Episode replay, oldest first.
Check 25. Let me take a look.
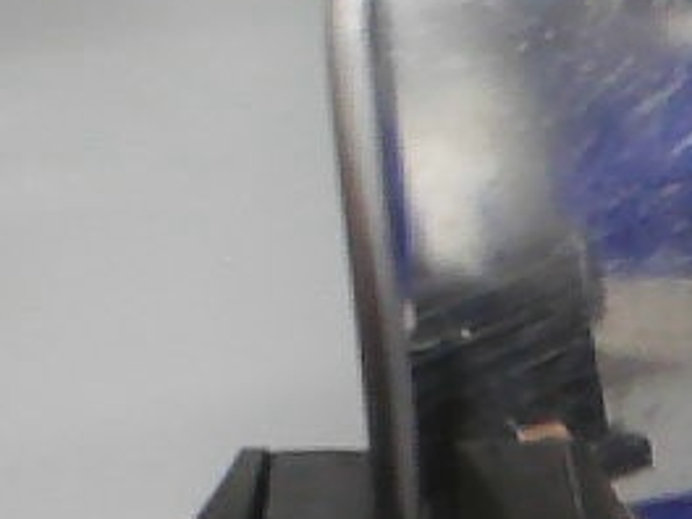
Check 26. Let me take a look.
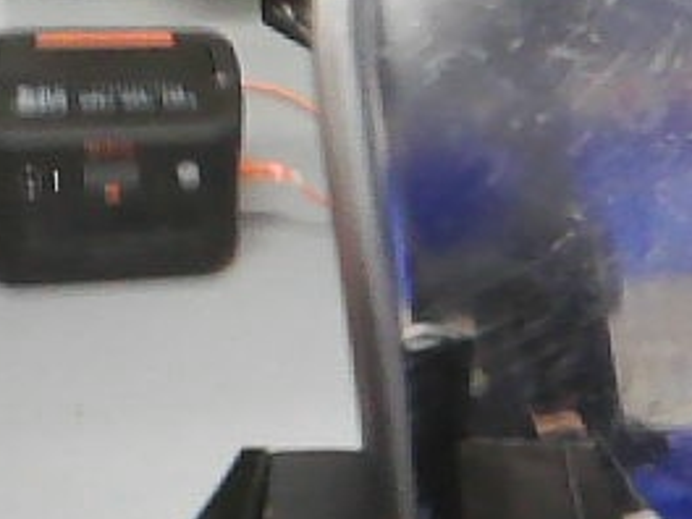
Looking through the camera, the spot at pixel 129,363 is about 62 inches away.
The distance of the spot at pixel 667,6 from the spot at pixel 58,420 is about 56 inches.
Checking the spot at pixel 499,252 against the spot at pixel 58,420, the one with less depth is the spot at pixel 499,252.
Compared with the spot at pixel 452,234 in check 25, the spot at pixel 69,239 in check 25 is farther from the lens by 65 inches.
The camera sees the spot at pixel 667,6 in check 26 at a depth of 6 inches.
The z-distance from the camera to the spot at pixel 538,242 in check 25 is 6 inches.
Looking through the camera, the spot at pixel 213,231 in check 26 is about 66 inches away.
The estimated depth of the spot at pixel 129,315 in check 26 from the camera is 64 inches.
